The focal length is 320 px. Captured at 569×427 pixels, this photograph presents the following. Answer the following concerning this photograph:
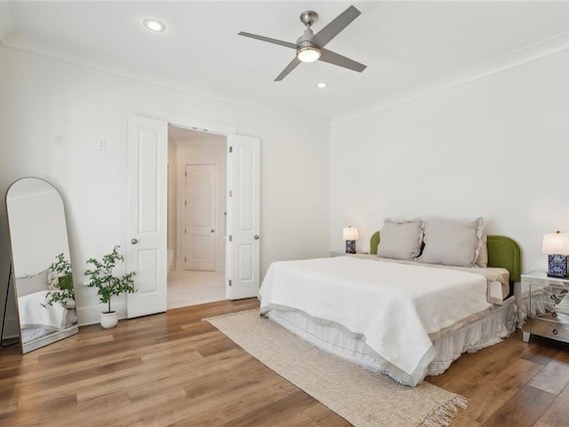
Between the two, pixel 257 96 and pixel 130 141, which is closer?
pixel 130 141

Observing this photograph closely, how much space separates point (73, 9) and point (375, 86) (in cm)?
332

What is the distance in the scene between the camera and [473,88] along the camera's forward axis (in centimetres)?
374

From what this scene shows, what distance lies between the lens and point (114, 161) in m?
3.64

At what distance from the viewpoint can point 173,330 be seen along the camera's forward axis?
10.7 ft

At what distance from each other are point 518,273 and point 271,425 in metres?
2.99

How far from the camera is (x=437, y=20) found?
9.05 feet

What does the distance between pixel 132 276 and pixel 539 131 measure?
460 centimetres

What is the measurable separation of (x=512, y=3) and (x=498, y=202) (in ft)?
6.35

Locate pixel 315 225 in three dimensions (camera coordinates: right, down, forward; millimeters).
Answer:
(525, 198, 5490)

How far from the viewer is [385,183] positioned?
4763mm

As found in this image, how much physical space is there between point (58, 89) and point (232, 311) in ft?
10.0

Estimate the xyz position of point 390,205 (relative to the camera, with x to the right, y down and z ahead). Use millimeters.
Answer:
(1544, -109, 4668)

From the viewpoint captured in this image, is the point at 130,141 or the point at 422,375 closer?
the point at 422,375

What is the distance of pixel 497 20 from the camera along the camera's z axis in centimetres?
276

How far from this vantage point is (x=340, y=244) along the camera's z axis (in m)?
5.49

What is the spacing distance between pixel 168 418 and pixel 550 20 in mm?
4204

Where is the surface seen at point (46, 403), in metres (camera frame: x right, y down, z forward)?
(-1.46, 1.16, 1.99)

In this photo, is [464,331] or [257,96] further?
[257,96]

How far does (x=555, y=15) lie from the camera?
2692 millimetres

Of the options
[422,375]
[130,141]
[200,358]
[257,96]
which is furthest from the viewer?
[257,96]

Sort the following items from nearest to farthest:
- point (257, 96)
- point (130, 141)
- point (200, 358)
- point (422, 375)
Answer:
1. point (422, 375)
2. point (200, 358)
3. point (130, 141)
4. point (257, 96)

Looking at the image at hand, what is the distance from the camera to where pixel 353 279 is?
2.72 meters
